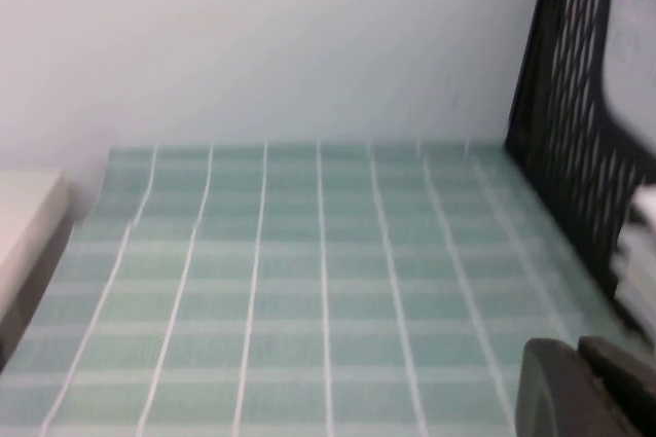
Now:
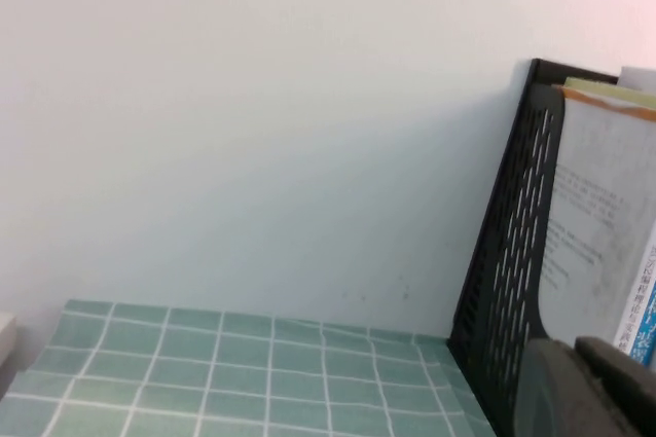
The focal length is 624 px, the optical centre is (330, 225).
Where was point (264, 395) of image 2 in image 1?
[318, 221]
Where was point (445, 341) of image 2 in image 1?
[502, 142]
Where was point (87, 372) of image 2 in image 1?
[142, 218]
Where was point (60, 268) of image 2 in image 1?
[94, 121]
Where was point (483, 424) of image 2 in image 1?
[546, 221]
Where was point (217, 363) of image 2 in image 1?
[267, 195]
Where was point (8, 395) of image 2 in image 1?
[70, 245]
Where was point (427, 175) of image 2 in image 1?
out of view
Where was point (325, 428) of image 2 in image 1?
[382, 245]
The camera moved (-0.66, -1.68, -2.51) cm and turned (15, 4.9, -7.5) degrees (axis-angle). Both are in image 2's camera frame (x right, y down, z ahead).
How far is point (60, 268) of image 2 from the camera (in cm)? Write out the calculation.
Match in image 1: (94, 121)
Lens distortion: small
With the camera's turn undone = (94, 121) rotated by (-15, -4.9, 7.5) degrees = (40, 250)
Disparity in x = 40 - 60 = -20 px
Pixels from centre = 40 - 330 = -290 px
Depth = (focal length * move right - pixels from centre * move ahead) / disparity = (624 * (-0.66) - (-290) * (-2.51)) / (-20) = (-411.84 - 727.9) / (-20) = -1139.74 / (-20) = 57.0 cm
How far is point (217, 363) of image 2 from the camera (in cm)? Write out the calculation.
Match in image 1: (267, 195)
Lens distortion: small
With the camera's turn undone = (267, 195) rotated by (-15, -4.9, 7.5) degrees = (204, 349)
Disparity in y = 349 - 363 = -14 px
Pixels from centre = 349 - 225 = 124 px
Depth = (focal length * move down - pixels from centre * move ahead) / disparity = (624 * (-1.68) - 124 * (-2.51)) / (-14) = (-1048.32 - (-311.24)) / (-14) = -737.08 / (-14) = 52.6 cm
